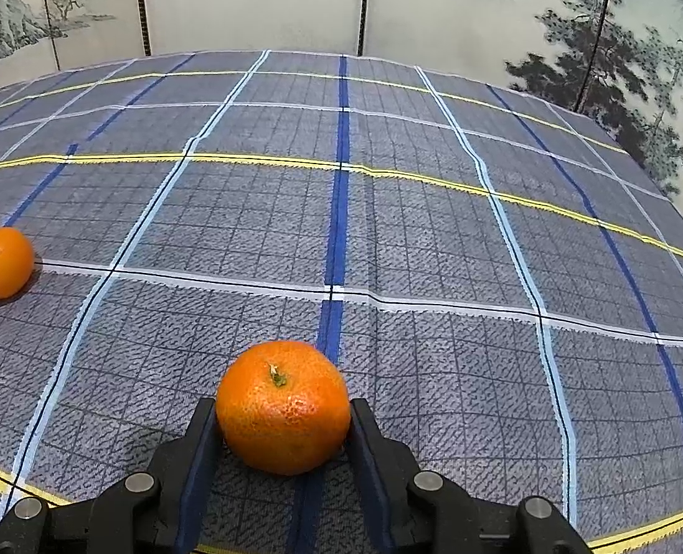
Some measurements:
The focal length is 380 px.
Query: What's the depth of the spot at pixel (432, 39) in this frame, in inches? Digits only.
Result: 26.9
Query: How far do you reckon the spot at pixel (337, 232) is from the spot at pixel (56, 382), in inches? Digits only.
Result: 5.8
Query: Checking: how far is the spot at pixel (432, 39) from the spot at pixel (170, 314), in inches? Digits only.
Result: 31.3
